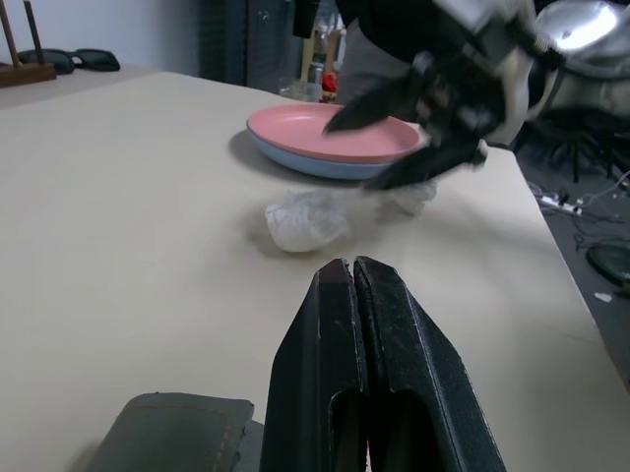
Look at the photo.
From the camera, how far is the light blue plate at (x=312, y=165)? Measure in centimetres.
Answer: 37.0 centimeters
From the camera, how far is the surface at (x=530, y=270)? Measure in centimetres.
Answer: 30.2 centimeters
From the camera, how far is the surface at (x=403, y=109)? Measure in centimetres.
Answer: 27.6 centimeters
From the camera, how far is the surface at (x=283, y=219)? Measure in centimetres.
Answer: 26.7 centimeters
